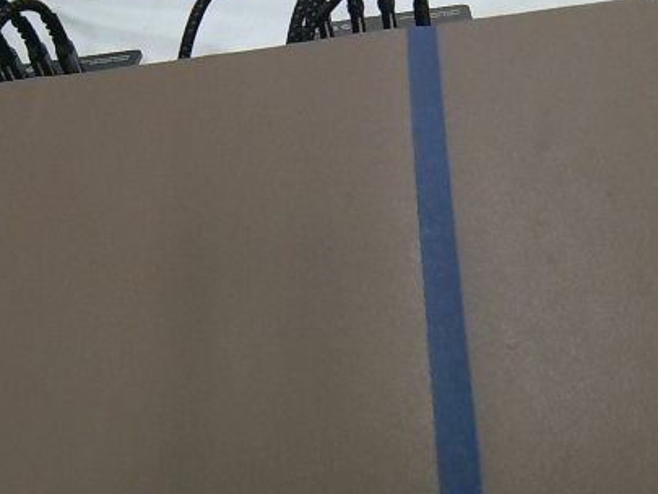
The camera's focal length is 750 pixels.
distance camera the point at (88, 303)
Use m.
0.221 metres
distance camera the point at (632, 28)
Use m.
0.248 metres
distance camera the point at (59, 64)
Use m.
0.373 metres
